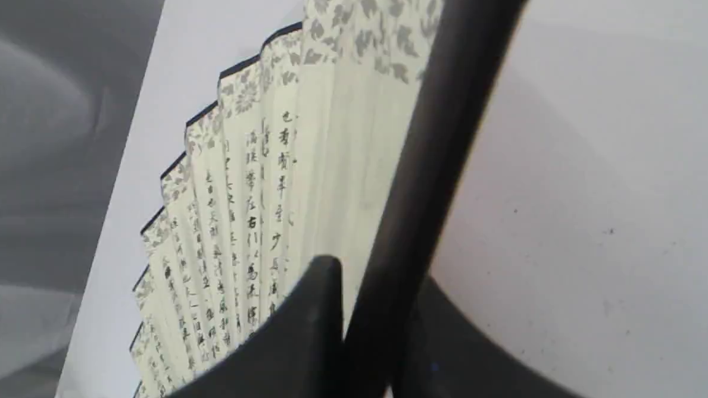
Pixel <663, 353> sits 14.8 centimeters from the camera.
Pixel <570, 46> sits 15.0 centimeters from the camera.
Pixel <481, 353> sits 7.7 centimeters from the camera.
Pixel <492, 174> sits 17.7 centimeters from the camera.
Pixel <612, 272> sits 15.4 centimeters from the camera.
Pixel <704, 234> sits 13.6 centimeters from the camera.
